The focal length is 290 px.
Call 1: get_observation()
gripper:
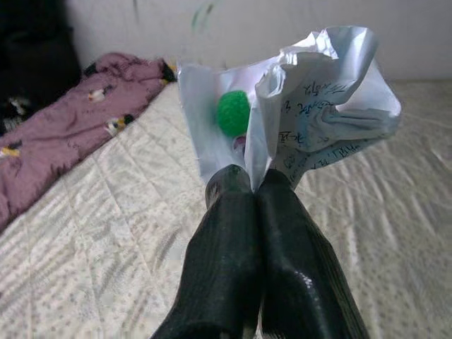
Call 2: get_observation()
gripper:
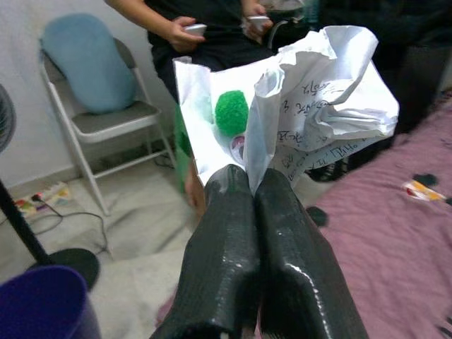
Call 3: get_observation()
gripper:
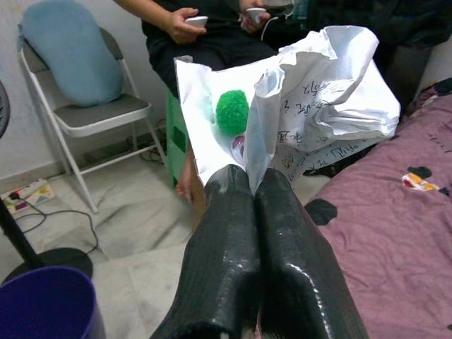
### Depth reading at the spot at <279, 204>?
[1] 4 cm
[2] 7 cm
2

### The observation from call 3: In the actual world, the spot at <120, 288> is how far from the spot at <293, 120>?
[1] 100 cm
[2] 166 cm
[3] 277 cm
1

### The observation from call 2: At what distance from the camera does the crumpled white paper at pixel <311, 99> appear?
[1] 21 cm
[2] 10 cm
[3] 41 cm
2

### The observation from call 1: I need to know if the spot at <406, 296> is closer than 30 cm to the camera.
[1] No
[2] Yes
1

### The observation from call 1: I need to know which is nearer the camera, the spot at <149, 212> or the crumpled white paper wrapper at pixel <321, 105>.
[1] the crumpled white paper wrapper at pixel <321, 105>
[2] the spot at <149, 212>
1

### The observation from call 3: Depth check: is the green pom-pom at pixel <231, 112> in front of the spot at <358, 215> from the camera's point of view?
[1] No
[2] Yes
2

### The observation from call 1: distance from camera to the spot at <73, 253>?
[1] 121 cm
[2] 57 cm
2

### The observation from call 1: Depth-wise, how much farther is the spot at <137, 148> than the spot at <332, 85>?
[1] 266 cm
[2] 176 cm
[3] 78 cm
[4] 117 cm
3

